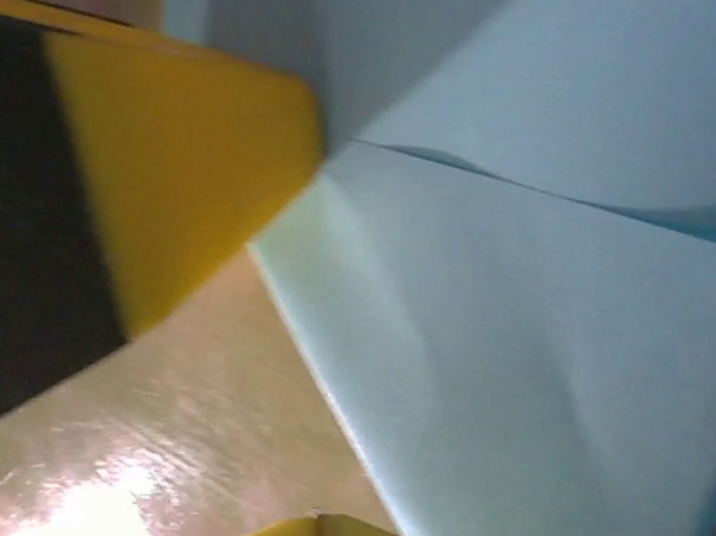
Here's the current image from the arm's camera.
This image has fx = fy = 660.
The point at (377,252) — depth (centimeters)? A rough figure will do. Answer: About 10cm
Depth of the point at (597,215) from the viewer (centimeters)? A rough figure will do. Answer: About 8cm
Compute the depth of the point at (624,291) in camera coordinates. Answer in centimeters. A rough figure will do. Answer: About 8cm
